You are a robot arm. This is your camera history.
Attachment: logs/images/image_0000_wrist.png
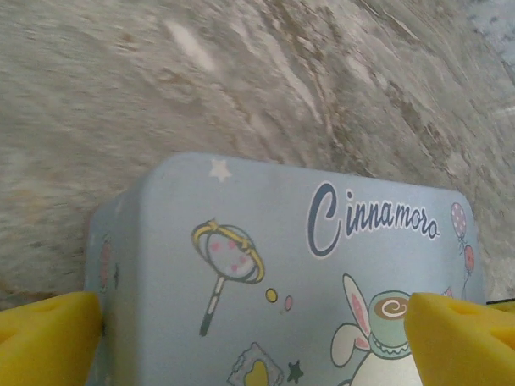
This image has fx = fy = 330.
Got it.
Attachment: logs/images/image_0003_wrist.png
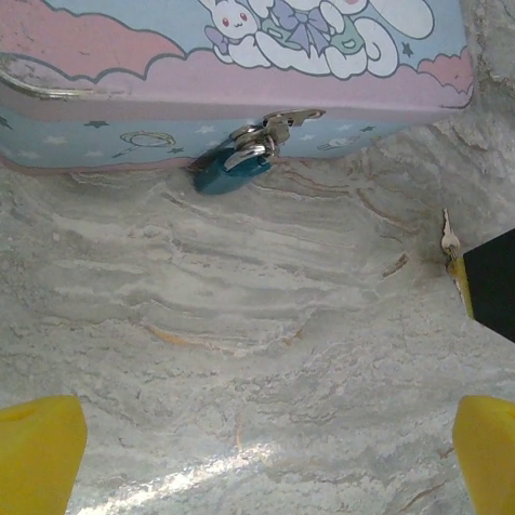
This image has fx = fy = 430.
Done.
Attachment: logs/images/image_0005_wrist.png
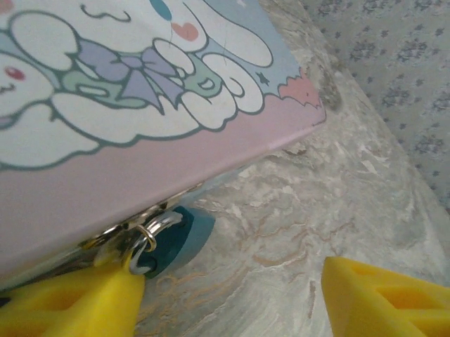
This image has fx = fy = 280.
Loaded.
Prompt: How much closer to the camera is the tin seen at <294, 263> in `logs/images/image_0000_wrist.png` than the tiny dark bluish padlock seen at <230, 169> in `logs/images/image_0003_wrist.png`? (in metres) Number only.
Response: 0.069

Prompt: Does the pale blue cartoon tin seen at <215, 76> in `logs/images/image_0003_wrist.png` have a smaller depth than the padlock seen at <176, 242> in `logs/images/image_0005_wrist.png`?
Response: No

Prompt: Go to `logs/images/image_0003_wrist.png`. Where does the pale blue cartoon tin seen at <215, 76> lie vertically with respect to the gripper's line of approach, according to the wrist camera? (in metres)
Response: 0.066 up

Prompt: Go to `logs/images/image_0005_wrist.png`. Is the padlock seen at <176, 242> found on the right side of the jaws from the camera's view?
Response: No

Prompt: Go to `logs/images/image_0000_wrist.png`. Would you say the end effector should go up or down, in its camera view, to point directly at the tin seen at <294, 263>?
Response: up

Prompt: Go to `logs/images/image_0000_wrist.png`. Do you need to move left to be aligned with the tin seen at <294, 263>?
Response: No

